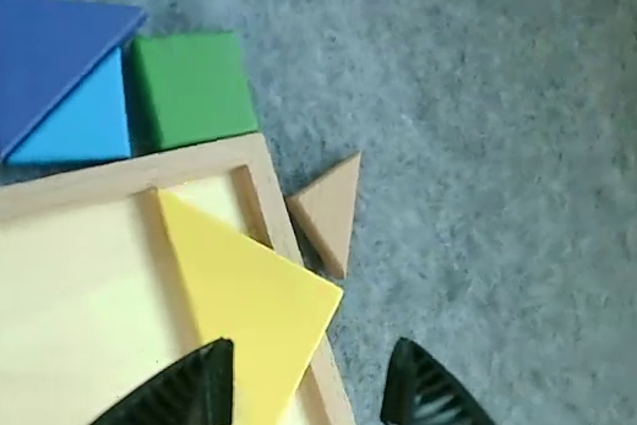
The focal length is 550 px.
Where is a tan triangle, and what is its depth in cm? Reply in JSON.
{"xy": [332, 208], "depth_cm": 19.2}
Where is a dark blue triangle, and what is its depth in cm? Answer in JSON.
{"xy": [42, 43], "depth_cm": 15.9}
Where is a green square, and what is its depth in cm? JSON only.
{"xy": [192, 91], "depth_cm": 17.7}
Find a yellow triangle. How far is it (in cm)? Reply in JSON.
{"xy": [238, 294], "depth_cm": 16.7}
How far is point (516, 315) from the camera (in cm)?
23.4
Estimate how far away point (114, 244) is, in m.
0.17
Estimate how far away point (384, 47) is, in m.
0.22
